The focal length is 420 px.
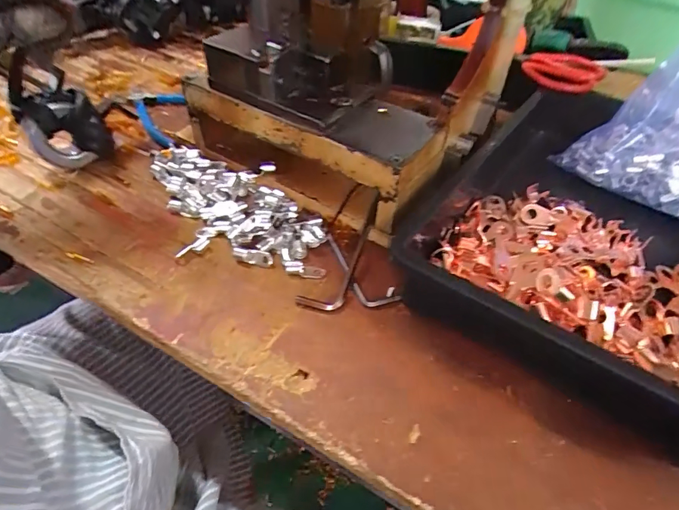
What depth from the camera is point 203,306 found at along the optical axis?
32.6 cm

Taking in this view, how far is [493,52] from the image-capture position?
0.397 metres

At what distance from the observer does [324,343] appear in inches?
12.07

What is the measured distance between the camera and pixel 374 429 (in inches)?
10.27

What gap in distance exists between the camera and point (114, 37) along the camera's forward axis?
68.3 centimetres

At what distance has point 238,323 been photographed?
1.037 feet

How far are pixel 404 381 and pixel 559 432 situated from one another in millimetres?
102

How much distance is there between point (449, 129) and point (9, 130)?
0.486m

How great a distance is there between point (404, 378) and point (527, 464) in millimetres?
88

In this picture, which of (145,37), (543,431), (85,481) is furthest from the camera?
(145,37)

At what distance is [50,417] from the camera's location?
12.47 inches

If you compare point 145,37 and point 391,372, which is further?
point 145,37

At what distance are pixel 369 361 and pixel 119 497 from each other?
8.14 inches

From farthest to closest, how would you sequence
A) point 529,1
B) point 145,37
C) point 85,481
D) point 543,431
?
point 145,37 → point 529,1 → point 85,481 → point 543,431

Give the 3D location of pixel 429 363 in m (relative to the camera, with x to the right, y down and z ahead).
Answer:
(0.064, 0.078, 0.295)

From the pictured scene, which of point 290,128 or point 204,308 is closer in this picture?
point 204,308

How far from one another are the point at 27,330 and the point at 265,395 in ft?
1.149

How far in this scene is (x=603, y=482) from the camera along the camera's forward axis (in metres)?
0.243

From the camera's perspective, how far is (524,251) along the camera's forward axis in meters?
0.352

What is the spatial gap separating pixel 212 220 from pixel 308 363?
171 millimetres

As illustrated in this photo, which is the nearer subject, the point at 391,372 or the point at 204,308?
the point at 391,372

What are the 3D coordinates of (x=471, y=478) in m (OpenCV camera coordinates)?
(0.078, 0.132, 0.244)

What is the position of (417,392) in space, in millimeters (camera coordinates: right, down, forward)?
(53, 92, 280)
